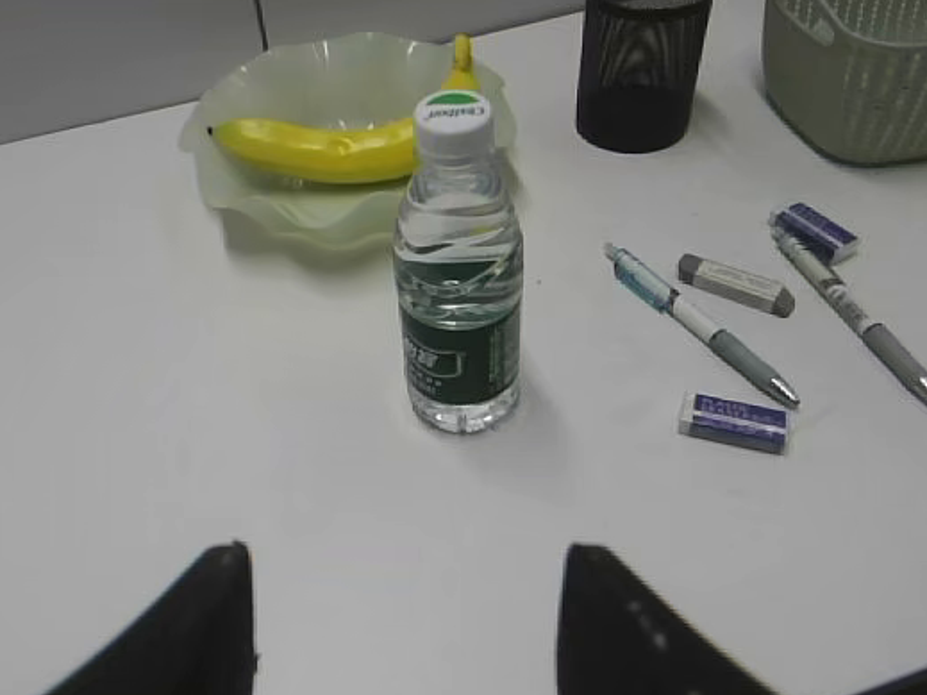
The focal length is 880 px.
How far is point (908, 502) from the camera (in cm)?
39.3
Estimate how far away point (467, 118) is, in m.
0.328
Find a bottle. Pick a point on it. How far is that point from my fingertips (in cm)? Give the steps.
Where the fingertips would meet: at (404, 629), depth ≈ 12.0 cm
Bottle: at (461, 279), depth ≈ 35.8 cm
Ahead = object depth - fingertip depth = 35.8 - 12.0 = 23.8 cm
Right of the fingertips ≈ 2.9 cm
Down from the fingertips ≈ -7.2 cm
Distance = sqrt(ahead^2 + right^2 + down^2) = sqrt(23.8^2 + 2.9^2 + (-7.2)^2) = 25.0 cm
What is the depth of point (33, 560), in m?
0.414
